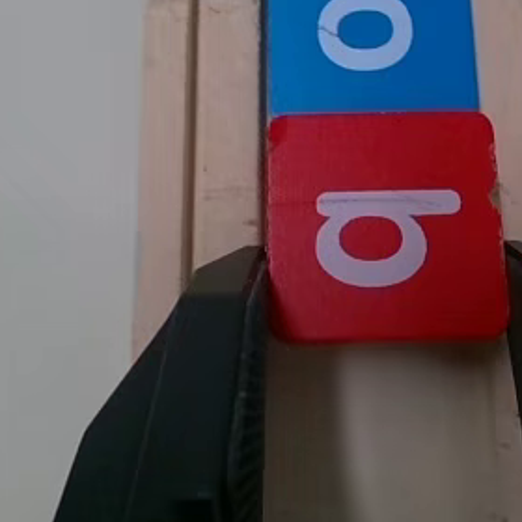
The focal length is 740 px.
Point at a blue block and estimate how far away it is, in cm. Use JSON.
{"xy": [394, 41], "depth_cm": 10.6}
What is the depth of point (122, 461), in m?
0.06
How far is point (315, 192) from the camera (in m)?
0.10
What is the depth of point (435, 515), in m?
0.10
